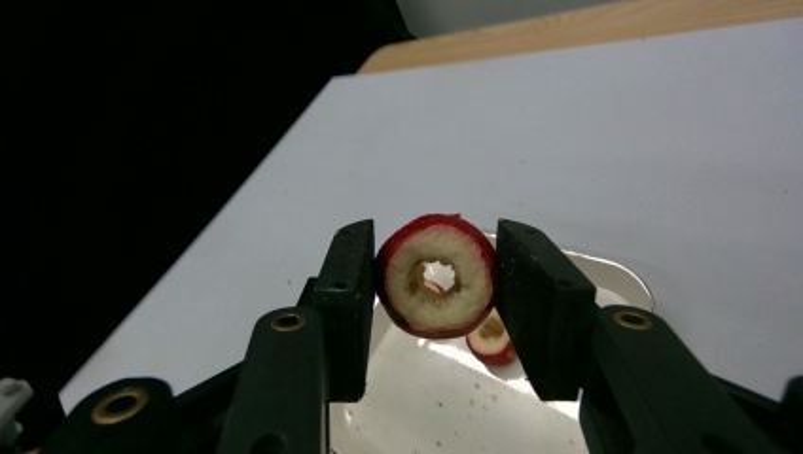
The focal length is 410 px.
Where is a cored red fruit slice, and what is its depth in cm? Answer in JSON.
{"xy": [436, 314], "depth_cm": 8.9}
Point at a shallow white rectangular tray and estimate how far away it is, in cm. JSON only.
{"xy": [444, 405], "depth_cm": 21.8}
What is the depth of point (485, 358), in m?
0.20
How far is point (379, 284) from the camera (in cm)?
9.1
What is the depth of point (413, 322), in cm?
8.9
